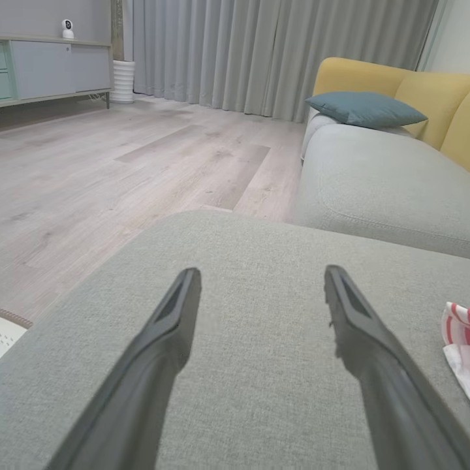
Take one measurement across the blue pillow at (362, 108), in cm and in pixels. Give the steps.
Physical size ≈ 65.4 cm
Edges: (307, 99), (425, 119)
Size in pixels = √((425 − 307)² + (119 − 99)²) = 120 px
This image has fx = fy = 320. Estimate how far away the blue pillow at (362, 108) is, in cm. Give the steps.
Distance from the camera = focal length × physical size / size in pixels = 320 × 65.4 / 120 = 174.4 cm
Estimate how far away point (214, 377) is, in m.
0.234
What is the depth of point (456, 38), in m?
2.344
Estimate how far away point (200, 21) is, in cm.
330.0
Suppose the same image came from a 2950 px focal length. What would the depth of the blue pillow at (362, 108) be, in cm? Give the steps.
Distance from the camera = focal length × physical size / size in pixels = 2950 × 65.4 / 120 = 1607.8 cm
